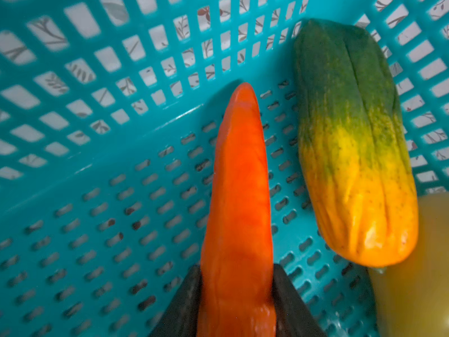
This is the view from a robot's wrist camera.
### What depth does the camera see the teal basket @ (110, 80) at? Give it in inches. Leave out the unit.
3.1

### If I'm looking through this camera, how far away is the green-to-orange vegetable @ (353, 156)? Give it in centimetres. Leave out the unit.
8.2

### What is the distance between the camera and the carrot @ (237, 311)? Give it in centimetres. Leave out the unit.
6.6

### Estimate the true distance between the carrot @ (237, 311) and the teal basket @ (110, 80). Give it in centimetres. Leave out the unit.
9.7

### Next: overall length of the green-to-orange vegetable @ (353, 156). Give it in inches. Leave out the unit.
4.8

